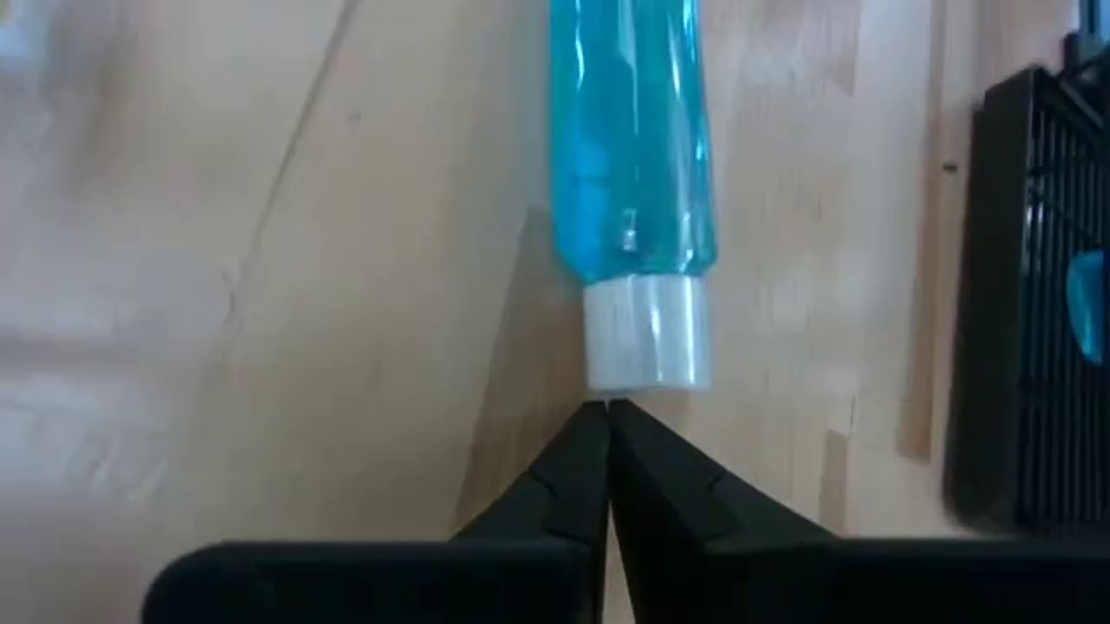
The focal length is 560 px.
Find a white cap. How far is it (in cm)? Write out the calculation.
Position in the image: (646, 309)
Endpoints: (587, 334), (708, 331)
Apparent size = √((708 − 587)² + (334 − 331)²) = 121 px
Physical size ≈ 2.2 cm
Distance = focal length × physical size ÷ apparent size = 560 × 2.2 ÷ 121 = 10.2 cm
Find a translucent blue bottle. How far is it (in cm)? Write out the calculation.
Position in the image: (630, 122)
Endpoints: (554, 198), (710, 189)
Apparent size = √((710 − 554)² + (198 − 189)²) = 156 px
Physical size ≈ 3.0 cm
Distance = focal length × physical size ÷ apparent size = 560 × 3.0 ÷ 156 = 10.8 cm
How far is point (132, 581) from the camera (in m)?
0.075
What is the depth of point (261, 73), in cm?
9.2
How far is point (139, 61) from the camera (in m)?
0.084
